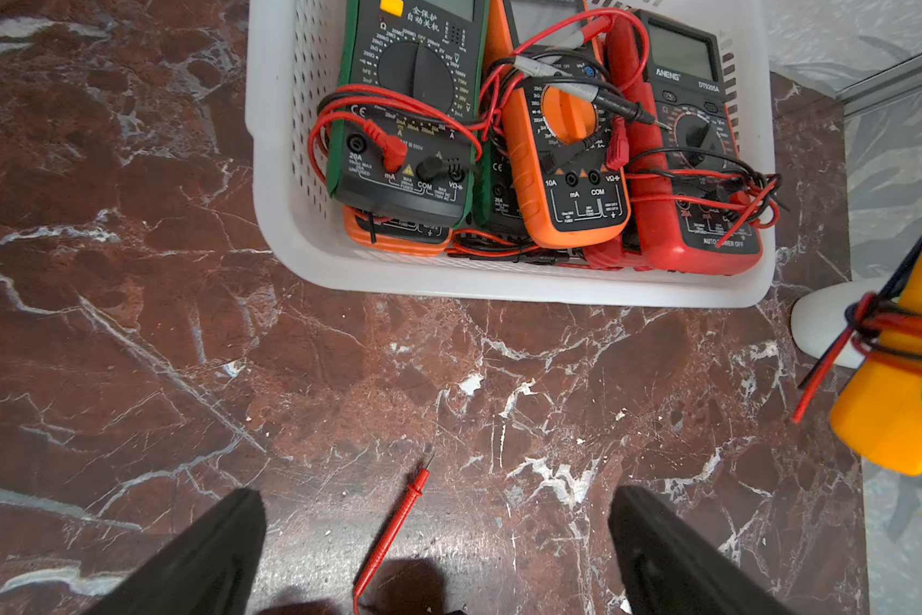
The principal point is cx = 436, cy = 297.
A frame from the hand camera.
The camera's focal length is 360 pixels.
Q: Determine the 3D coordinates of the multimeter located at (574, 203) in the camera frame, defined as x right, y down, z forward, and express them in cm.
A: (9.0, -5.9, 23.7)
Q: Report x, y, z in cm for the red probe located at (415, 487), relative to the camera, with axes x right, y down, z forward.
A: (-1.5, 12.8, 26.5)
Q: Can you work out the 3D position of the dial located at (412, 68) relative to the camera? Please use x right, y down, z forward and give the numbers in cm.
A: (-1.3, -11.9, 20.0)
